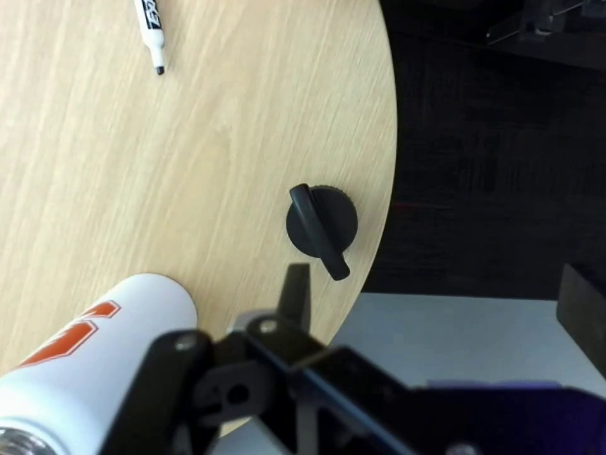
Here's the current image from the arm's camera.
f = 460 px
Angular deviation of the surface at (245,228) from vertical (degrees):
90 deg
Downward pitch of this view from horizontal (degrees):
76 deg
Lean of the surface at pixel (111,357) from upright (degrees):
1 deg
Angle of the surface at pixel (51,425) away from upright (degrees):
31 deg
